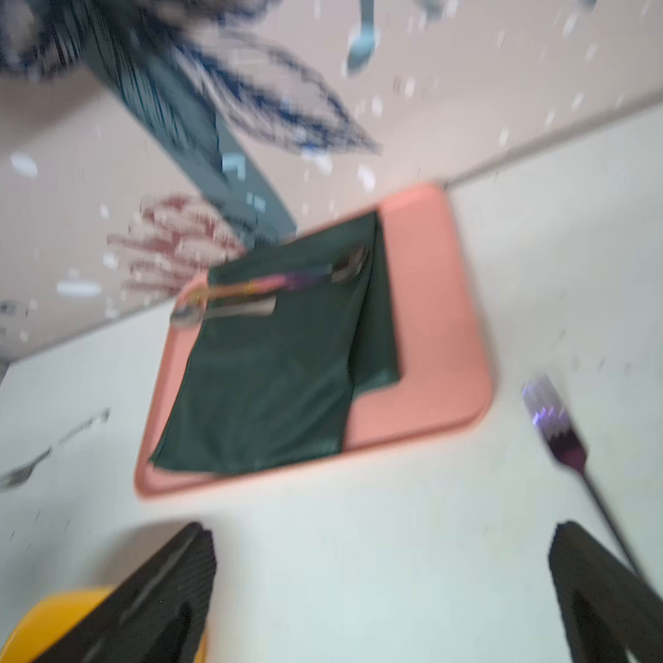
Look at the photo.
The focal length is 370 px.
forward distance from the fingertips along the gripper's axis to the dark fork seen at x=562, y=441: 141 millimetres
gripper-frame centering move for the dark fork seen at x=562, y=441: 132 millimetres right; 97 millimetres down
